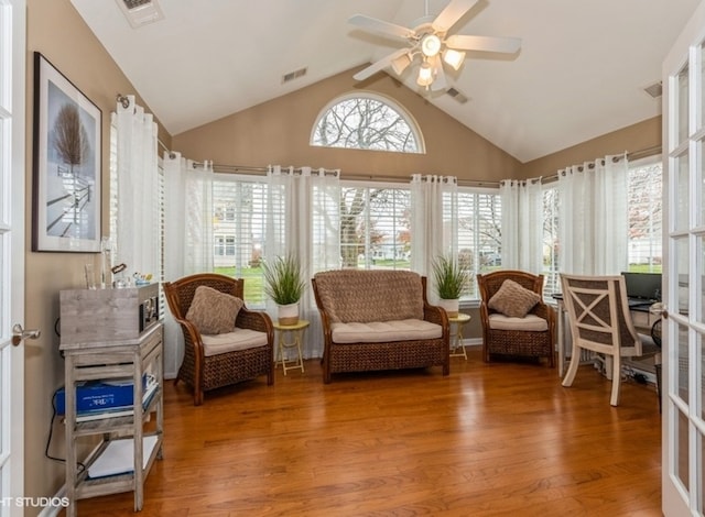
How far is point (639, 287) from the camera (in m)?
3.352
